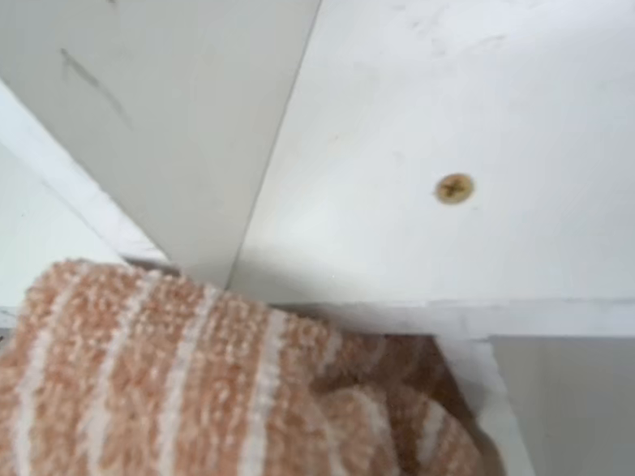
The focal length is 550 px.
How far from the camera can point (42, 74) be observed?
86mm

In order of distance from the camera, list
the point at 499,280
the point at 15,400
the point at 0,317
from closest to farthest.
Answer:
the point at 15,400, the point at 499,280, the point at 0,317

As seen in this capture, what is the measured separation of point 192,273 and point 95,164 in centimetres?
3.2

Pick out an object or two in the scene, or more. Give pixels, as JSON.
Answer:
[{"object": "cloth", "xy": [165, 459]}]

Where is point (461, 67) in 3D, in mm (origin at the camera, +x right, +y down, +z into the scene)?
(36, -41, 140)

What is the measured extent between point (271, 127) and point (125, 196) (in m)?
0.059

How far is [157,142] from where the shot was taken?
10.9cm

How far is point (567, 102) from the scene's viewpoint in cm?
11.9

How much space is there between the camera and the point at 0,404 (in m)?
0.080

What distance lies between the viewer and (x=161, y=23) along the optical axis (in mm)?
113

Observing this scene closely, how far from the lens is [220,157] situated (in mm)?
128

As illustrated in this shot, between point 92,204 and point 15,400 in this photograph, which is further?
point 92,204

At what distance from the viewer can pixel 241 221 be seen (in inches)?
5.29

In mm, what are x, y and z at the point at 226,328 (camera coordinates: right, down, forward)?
(-14, 13, 84)

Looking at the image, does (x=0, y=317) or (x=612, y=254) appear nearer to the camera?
(x=612, y=254)

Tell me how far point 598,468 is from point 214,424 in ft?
0.539

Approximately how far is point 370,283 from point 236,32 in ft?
0.233

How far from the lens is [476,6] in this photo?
0.151m
